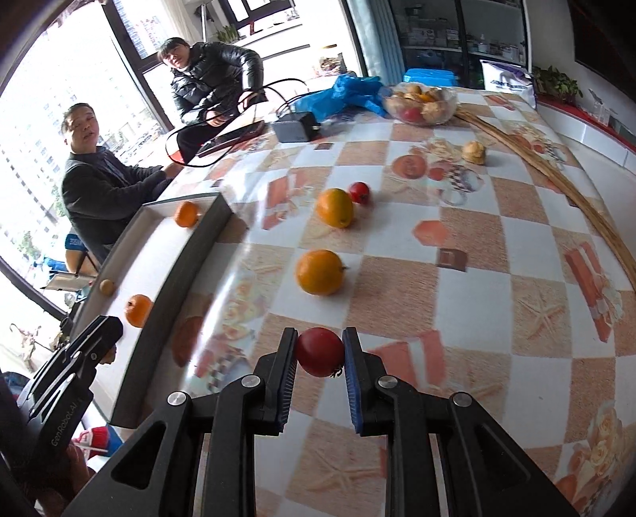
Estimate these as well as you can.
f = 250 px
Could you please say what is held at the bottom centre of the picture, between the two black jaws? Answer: It is a small, round red fruit that looks like a cherry tomato.
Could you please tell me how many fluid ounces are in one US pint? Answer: 16 fluid ounces
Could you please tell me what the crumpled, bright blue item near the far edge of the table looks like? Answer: A blue plastic bag
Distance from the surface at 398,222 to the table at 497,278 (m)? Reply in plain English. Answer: Approximately 0.101 meters.
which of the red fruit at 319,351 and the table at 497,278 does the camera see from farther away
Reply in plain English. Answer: The table, by depth.
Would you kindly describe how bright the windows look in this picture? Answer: Very bright, partly overexposed
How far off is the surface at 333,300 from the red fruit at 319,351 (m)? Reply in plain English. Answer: Close to 0.087 meters.
